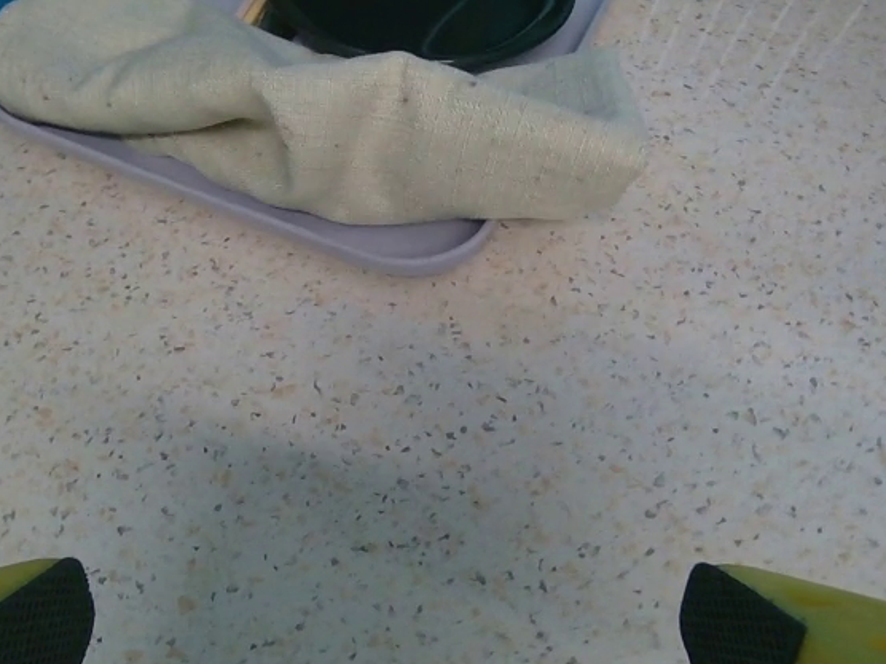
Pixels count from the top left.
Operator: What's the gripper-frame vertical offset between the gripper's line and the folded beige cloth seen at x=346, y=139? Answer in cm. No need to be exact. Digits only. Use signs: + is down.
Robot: -5
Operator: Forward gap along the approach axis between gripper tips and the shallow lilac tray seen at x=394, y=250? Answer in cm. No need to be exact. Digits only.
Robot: 15
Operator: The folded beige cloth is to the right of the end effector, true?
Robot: no
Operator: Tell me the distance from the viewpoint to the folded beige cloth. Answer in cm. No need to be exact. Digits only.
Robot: 20
